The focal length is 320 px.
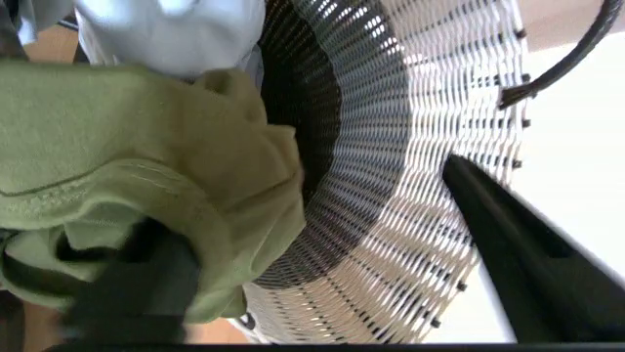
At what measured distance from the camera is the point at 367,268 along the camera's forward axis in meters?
0.400

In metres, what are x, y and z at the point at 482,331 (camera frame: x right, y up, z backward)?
(0.368, -0.334, -0.671)

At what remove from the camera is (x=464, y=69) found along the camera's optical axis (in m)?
0.323

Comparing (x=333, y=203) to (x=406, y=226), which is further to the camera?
(x=333, y=203)

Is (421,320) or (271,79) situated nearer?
(421,320)

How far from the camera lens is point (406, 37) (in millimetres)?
371

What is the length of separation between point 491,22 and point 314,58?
283 millimetres

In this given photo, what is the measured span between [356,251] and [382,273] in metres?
0.054

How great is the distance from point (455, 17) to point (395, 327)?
31.7 cm

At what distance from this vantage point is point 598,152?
591mm

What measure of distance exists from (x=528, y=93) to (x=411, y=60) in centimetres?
14.5

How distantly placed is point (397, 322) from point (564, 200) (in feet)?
1.701

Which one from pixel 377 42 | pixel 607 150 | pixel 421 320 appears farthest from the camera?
pixel 607 150

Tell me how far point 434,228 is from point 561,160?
0.468m

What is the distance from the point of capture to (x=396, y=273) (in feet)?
1.214

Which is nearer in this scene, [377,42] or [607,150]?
[377,42]

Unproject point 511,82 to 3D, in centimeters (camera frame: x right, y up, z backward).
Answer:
(18.1, 8.4, -28.5)

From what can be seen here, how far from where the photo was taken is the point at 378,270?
15.31 inches

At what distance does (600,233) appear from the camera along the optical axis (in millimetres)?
567

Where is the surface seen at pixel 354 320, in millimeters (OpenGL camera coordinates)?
(48, -161, -353)

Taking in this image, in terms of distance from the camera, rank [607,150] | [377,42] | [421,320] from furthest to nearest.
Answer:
[607,150] > [377,42] > [421,320]

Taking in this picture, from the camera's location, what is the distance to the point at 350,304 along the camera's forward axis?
0.370 metres

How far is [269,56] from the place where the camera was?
57.0 cm
